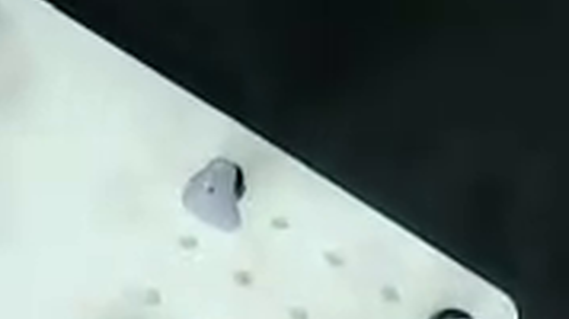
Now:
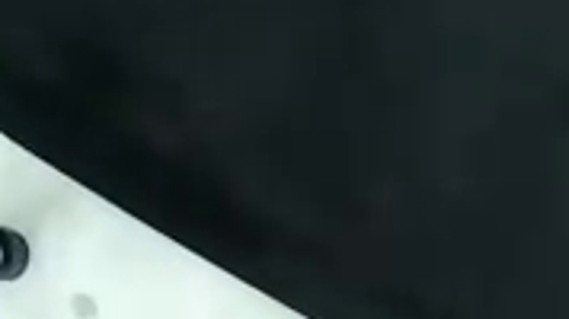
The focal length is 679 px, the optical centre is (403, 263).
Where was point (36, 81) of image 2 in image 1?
[247, 85]
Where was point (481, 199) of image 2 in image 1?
[531, 178]
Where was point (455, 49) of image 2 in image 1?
[515, 85]
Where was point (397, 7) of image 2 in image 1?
[479, 57]
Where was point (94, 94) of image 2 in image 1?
[287, 96]
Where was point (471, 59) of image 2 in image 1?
[525, 91]
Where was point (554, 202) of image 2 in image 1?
out of view
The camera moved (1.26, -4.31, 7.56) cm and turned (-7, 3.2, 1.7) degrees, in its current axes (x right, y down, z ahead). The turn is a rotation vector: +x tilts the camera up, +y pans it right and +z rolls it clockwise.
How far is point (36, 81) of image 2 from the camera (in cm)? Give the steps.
Same point in image 1: (247, 85)
Lens distortion: too large to triangulate
Depth by eye ≈ 12.3 cm
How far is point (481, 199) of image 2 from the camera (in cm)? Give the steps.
Same point in image 1: (531, 178)
Lens distortion: small
Corrected for the turn = (531, 178) rotated by (7, -3.2, -1.7) degrees = (491, 90)
Shift in y = 90 - 199 = -109 px
Pixels from centre = 90 - 263 = -173 px
Depth = (focal length × move down - pixels from centre × move ahead) / shift = (679 × (-4.31) - (-173) × 7.56) / (-109) = (-2926.49 - (-1307.88)) / (-109) = -1618.61 / (-109) = 14.8 cm
